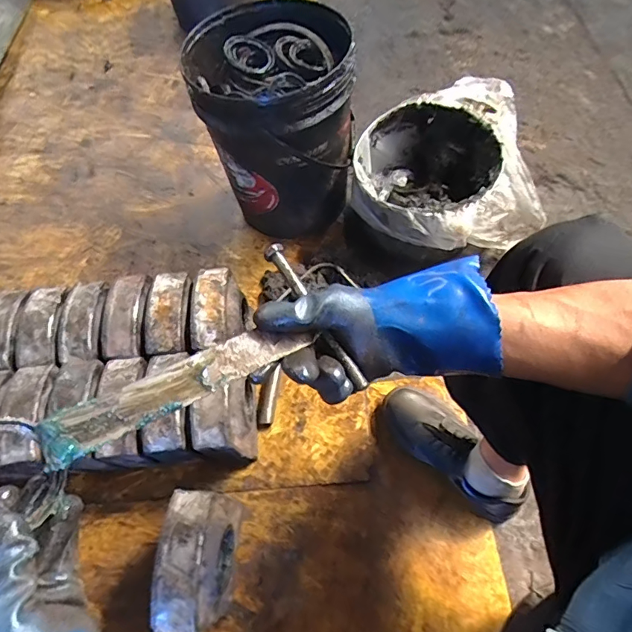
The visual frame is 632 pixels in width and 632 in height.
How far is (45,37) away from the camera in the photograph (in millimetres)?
1629

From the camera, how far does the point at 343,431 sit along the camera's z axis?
0.887 m

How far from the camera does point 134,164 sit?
1.284 m

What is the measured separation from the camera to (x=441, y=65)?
203.2cm

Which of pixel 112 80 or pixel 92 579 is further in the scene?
pixel 112 80

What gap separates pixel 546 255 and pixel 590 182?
1.153 metres

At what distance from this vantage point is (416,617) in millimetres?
735

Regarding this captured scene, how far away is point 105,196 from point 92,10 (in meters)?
0.999

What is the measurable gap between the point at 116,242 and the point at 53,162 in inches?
15.60

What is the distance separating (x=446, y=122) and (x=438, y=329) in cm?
97.7

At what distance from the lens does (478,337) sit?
0.376 metres

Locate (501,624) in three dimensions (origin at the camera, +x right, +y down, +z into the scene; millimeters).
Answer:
(296, 492, 722)

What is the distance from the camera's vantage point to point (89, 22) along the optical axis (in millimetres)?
1680

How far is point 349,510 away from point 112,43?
67.05 inches

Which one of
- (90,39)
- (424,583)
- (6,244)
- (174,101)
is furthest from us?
(90,39)

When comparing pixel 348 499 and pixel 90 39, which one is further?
pixel 90 39

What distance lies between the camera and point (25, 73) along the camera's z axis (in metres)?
1.534

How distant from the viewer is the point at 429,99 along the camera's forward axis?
1.199 metres

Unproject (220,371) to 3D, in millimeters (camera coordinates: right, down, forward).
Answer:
(-79, 46, 378)

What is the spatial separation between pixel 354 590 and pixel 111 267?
88.7cm

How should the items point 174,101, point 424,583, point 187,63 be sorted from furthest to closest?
point 174,101
point 187,63
point 424,583

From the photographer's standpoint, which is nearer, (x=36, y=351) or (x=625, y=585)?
(x=625, y=585)

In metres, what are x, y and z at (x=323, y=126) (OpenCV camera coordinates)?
(0.015, -0.371, 0.884)
